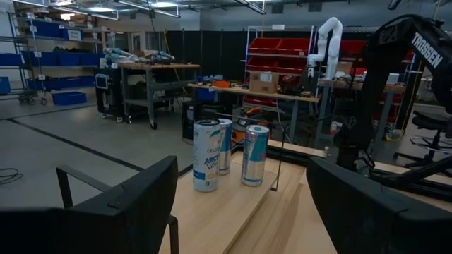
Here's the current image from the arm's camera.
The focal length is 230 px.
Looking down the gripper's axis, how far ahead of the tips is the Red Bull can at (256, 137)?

Looks like 14.4 in.

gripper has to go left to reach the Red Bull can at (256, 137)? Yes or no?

No.

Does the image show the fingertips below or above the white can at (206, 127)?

The fingertips appear below the white can at (206, 127) in the image.

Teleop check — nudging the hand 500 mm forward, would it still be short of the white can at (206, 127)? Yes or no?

No.

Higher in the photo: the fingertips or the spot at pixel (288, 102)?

In the photo, the spot at pixel (288, 102) appears higher than the fingertips.

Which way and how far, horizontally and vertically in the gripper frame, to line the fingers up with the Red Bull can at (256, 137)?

Shift 2.0 in to the right and 5.2 in down.

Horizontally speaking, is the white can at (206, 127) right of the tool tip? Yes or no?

No.

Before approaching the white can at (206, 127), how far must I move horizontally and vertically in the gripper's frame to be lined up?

The in-plane displacement from the gripper axis to the white can at (206, 127) amounts to 2.1 in to the left and 3.8 in down.

